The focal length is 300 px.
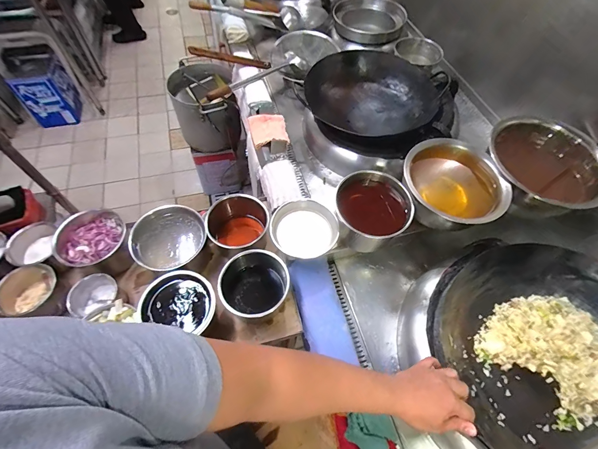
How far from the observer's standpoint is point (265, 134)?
996 mm

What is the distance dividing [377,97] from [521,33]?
50.4 cm

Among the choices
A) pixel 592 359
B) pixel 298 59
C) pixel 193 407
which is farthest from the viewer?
pixel 298 59

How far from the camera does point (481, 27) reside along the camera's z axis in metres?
1.132

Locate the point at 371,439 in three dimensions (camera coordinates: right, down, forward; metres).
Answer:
(0.131, 0.389, 0.536)

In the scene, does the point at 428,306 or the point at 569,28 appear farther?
the point at 569,28

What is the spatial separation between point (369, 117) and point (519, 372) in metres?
0.844

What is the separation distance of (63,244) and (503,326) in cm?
104.8

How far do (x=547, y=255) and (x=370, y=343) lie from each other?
1.441ft

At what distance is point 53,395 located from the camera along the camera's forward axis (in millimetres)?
164

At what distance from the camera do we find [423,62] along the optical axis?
116.7cm

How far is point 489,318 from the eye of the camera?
2.149 ft

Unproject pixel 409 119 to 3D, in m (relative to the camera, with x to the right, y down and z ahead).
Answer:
(0.375, -0.355, 1.006)

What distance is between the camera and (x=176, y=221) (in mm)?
767

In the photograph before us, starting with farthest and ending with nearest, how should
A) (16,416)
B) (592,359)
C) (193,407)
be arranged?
(592,359)
(193,407)
(16,416)

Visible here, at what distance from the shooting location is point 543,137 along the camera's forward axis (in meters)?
0.835

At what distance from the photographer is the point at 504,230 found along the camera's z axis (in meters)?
0.852

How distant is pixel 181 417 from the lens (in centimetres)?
24.4

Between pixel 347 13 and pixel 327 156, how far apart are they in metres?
0.734

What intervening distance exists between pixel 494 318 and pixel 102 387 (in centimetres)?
73.2

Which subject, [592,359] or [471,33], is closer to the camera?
[592,359]

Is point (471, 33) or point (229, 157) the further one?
point (229, 157)

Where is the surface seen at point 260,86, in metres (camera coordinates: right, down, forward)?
(-0.143, -0.512, 1.098)
